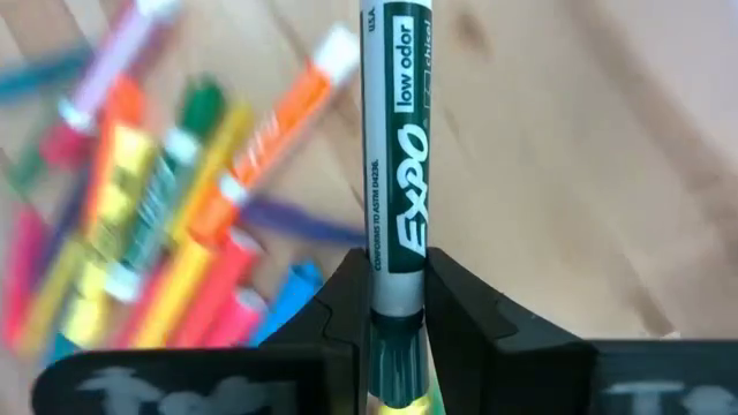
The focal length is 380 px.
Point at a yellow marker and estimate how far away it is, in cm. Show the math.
Location: (236, 125)
Edges: (169, 236), (247, 106)
Apparent size = sqrt((247 - 169)^2 + (236 - 106)^2) = 152 px
Physical size ≈ 7.9 cm
Distance from the camera = focal length * physical size / apparent size = 380 * 7.9 / 152 = 19.8 cm
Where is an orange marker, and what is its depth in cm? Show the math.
Location: (334, 62)
Edges: (198, 239), (354, 35)
Apparent size = sqrt((354 - 198)^2 + (239 - 35)^2) = 257 px
Physical size ≈ 12.7 cm
Distance from the camera = focal length * physical size / apparent size = 380 * 12.7 / 257 = 18.8 cm
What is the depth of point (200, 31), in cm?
19.4
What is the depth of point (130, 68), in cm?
20.0
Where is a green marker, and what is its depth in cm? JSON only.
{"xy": [396, 21], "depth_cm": 8.3}
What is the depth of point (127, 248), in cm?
20.0
